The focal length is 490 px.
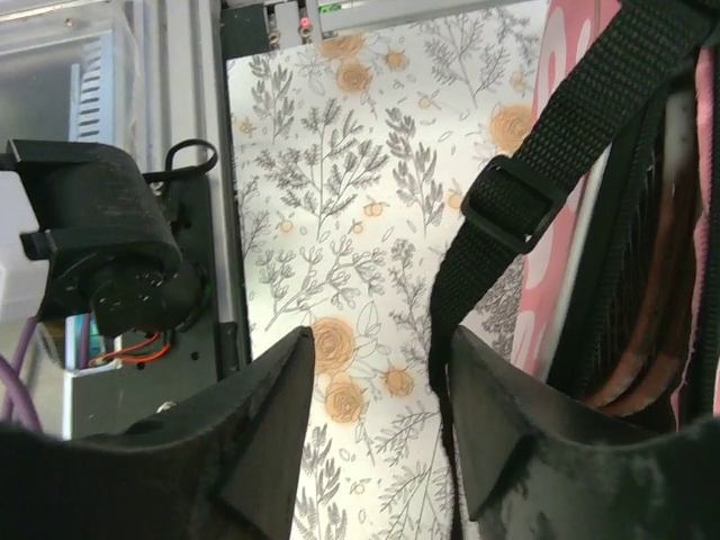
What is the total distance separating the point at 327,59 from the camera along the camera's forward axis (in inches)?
16.26

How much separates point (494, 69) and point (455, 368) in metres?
0.332

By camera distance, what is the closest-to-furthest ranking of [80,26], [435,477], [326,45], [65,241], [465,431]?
[465,431]
[65,241]
[435,477]
[326,45]
[80,26]

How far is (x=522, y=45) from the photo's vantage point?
394 mm

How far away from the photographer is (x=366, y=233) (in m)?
0.365

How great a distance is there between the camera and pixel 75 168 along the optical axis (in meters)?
0.243

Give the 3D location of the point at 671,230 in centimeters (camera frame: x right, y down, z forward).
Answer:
(8.1, -1.0, 12.2)

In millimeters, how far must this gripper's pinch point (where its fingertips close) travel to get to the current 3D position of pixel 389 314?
198

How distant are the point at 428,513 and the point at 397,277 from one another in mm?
158

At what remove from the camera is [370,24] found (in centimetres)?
42.9

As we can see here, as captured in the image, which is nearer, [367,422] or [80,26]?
[367,422]

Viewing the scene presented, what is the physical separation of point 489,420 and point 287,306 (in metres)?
0.278

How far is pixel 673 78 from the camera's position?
114 mm

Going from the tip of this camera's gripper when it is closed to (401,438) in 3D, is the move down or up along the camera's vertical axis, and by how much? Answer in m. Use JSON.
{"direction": "down", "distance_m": 0.092}

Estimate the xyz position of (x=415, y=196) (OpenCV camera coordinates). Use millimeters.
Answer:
(43, -56, 368)

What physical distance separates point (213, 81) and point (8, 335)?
0.839 ft

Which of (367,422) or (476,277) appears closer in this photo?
(476,277)

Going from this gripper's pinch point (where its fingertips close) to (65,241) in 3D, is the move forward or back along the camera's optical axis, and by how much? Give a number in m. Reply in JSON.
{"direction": "forward", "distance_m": 0.067}

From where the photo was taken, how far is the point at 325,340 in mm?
347

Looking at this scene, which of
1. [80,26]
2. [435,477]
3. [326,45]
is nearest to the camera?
[435,477]

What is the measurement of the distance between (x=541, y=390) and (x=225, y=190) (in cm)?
33.9

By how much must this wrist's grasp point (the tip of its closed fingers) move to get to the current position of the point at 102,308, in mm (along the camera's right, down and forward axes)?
(-137, 0, 104)

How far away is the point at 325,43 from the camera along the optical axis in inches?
16.43

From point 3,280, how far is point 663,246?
243 millimetres

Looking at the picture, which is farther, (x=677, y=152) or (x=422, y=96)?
(x=422, y=96)

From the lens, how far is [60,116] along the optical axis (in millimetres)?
430

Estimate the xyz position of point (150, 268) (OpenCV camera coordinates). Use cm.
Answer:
(-10.6, -0.1, 25.2)
